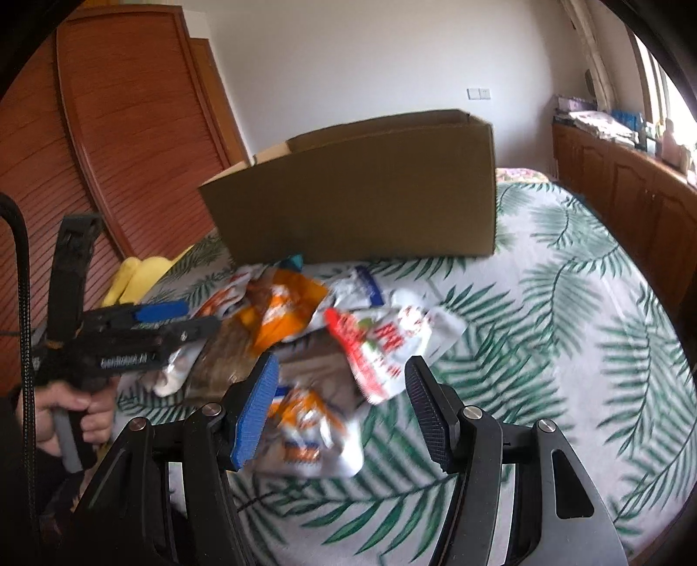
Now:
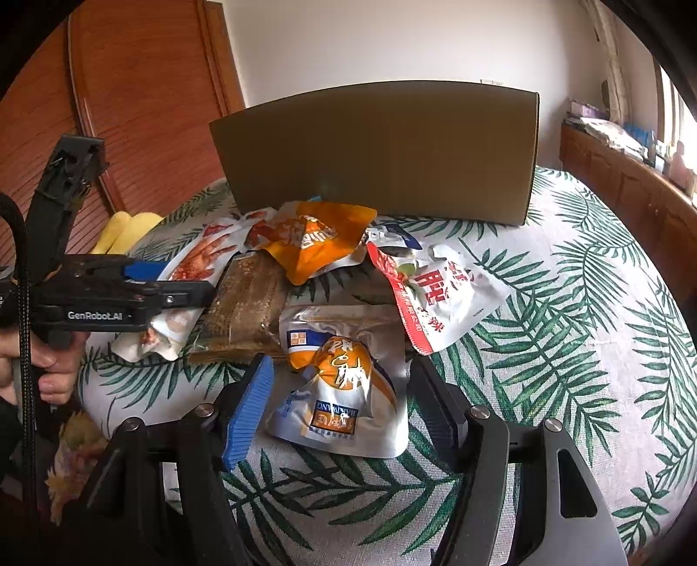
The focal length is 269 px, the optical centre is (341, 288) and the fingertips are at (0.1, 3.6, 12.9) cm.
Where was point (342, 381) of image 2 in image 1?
[302, 423]
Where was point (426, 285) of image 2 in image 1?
[382, 337]
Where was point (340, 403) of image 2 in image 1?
[303, 440]
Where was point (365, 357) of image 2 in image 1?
[320, 401]
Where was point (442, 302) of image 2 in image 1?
[399, 349]
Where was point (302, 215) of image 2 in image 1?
[274, 285]
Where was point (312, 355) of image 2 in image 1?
[278, 405]
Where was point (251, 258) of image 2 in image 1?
[230, 320]
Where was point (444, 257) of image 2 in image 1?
[399, 307]
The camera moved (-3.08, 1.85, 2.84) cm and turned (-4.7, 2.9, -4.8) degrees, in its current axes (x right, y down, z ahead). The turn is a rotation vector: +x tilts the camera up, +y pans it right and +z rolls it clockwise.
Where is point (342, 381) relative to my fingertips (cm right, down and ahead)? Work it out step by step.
Match in image 1: (302, 423)
Lens distortion: too large to triangulate
Estimated depth ≈ 11.0 cm
Right of the camera ≈ 0.1 cm
Down from the camera ≈ 4.0 cm
From the fingertips = (right, down, depth) − fingertips = (0.1, 4.0, 11.0) − (0.1, 3.6, 12.9) = (0.0, 0.4, -1.9) cm
Is that point where the fingertips would close? yes
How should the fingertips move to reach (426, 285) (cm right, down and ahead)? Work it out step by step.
Match in image 1: (382, 337)
Lens distortion: small
Without the rotation = (382, 337) rotated by (4.7, -2.9, 4.8) degrees = (365, 317)
Shift in x = 365 − 426 = -61 px
Pixels from centre = 365 − 341 = 24 px
Depth = (focal length × move right − pixels from centre × move ahead) ÷ shift = (269 × (-3.08) − 24 × 2.84) ÷ (-61) = (-828.52 − 68.16) ÷ (-61) = -896.68 ÷ (-61) = 14.7 cm
Right of the camera ≈ 4.8 cm
Down from the camera ≈ -0.2 cm
From the fingertips = (right, down, depth) − fingertips = (4.8, -0.2, 14.7) − (0.1, 3.6, 12.9) = (4.7, -3.8, 1.8) cm
Is that point where the fingertips would close? no
